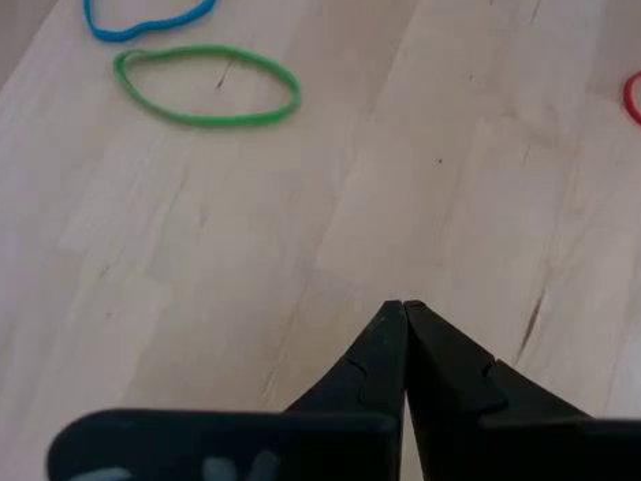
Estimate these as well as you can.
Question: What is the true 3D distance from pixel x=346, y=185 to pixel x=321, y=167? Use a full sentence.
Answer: The distance of pixel x=346, y=185 from pixel x=321, y=167 is about 0.013 metres.

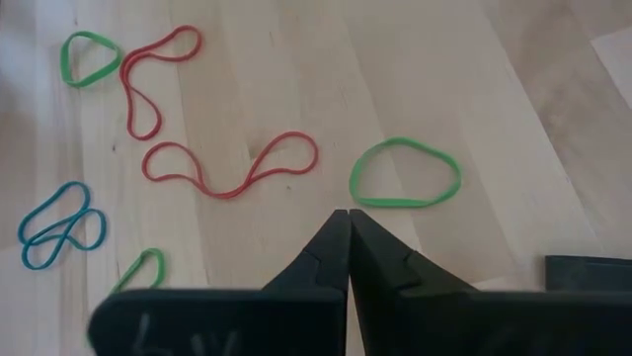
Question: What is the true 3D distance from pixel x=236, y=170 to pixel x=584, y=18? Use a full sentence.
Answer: The distance of pixel x=236, y=170 from pixel x=584, y=18 is about 0.253 metres.

